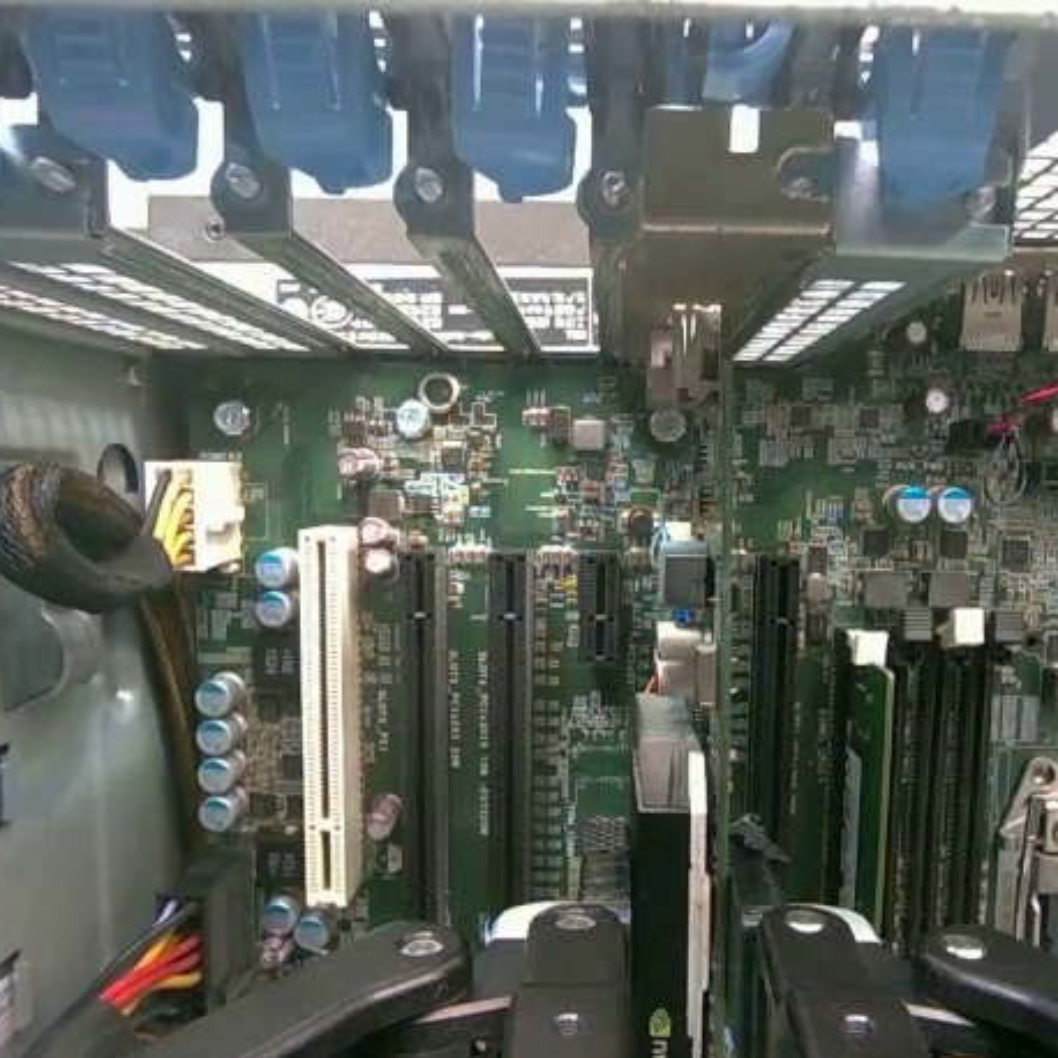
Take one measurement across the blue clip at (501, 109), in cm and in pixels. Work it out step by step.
Actual span ≈ 1.1 cm
Opposite edges: (451, 109), (567, 109)
Span in pixels = 567 − 451 = 116 px
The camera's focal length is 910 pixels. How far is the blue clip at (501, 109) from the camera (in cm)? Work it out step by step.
Distance = focal length × actual span ÷ span in pixels = 910 × 1.1 ÷ 116 = 8.6 cm
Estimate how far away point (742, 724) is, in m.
0.216
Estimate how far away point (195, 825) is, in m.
0.213
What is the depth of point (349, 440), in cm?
20.9
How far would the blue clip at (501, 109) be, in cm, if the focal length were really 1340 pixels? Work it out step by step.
Distance = focal length × actual span ÷ span in pixels = 1340 × 1.1 ÷ 116 = 12.7 cm
